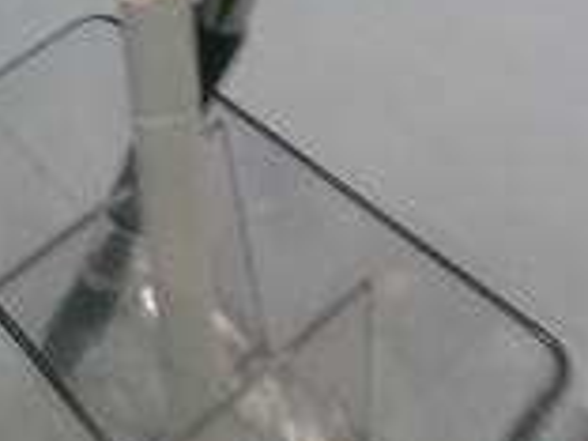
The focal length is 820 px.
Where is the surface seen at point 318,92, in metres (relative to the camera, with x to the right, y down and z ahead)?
(0.009, -0.047, 0.309)

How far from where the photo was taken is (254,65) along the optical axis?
32.0 centimetres

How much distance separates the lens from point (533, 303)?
0.813 ft

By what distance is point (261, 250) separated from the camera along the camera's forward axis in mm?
181

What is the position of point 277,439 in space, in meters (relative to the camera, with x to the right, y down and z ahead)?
(-0.005, 0.061, 0.226)

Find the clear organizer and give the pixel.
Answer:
(239, 401)

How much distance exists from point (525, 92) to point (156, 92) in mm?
193

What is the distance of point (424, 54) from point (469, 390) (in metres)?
0.189

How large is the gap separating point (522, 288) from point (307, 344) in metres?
0.118

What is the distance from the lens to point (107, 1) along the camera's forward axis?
349mm

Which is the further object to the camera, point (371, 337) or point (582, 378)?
point (582, 378)

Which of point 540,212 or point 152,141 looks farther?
point 540,212

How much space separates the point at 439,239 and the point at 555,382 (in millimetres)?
142

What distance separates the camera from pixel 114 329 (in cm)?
16.7

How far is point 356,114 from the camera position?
0.985 ft

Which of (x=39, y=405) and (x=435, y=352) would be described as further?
(x=39, y=405)

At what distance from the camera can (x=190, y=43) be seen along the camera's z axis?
0.462 feet

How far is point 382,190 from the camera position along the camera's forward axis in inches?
10.97
